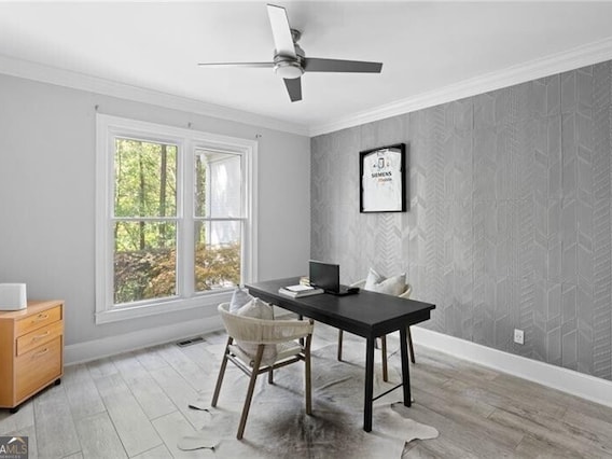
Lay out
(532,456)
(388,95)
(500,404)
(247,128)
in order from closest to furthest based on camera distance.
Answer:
(532,456) → (500,404) → (388,95) → (247,128)

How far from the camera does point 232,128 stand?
425 cm

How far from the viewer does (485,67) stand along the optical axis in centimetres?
298

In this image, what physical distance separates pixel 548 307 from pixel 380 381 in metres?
1.51

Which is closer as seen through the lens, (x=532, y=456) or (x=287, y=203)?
(x=532, y=456)

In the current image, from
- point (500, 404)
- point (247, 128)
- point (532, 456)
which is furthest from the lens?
point (247, 128)

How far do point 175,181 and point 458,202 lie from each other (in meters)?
3.00

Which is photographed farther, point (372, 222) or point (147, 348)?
point (372, 222)

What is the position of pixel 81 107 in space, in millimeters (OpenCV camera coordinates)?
(-2074, -1129, 3219)

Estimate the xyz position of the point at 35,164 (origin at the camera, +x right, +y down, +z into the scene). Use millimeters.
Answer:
(-2328, -560, 2996)

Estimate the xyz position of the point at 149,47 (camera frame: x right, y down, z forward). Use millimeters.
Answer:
(-1196, -1385, 2660)

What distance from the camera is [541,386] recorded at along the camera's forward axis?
2816 millimetres

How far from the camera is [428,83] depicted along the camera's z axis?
11.0 ft

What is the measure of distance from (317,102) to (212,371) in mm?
2964

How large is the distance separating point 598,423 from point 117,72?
4.57 metres

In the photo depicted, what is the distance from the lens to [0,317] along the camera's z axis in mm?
2414

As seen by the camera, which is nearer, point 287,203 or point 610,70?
point 610,70

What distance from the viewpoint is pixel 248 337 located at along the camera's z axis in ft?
6.99

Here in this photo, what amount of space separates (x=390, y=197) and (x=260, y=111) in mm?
1891

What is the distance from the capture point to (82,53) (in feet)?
9.03

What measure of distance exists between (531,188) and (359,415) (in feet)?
7.56

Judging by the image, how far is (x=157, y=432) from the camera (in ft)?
7.13

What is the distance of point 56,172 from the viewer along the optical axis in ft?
10.2
